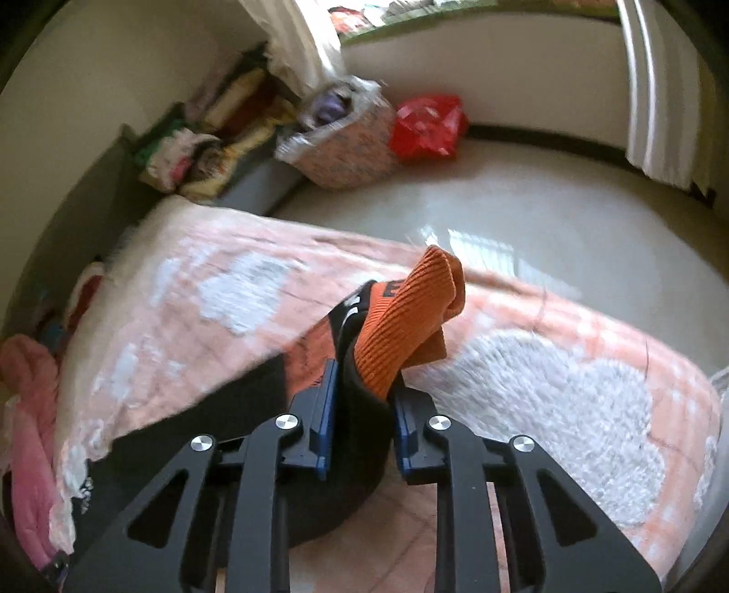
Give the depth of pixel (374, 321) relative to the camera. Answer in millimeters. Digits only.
103

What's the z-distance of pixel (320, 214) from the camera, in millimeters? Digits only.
1233

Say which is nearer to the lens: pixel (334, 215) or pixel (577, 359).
pixel (577, 359)

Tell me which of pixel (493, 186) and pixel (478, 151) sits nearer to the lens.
pixel (493, 186)

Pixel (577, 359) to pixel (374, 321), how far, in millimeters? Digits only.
99

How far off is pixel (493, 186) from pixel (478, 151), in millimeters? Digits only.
275

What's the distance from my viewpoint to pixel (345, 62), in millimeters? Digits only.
1068

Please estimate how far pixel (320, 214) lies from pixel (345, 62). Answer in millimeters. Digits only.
868

